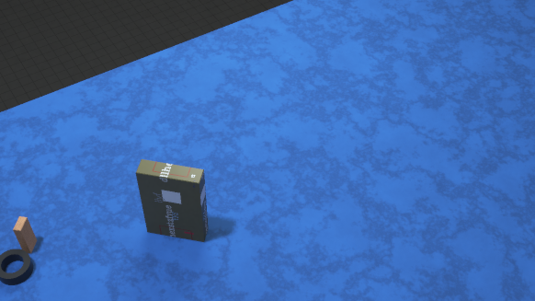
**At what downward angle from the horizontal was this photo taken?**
49 degrees.

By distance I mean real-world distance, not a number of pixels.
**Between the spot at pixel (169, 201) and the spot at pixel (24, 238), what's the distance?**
223mm.

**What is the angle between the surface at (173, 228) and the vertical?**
0 degrees.

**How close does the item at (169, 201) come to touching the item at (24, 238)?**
168mm.

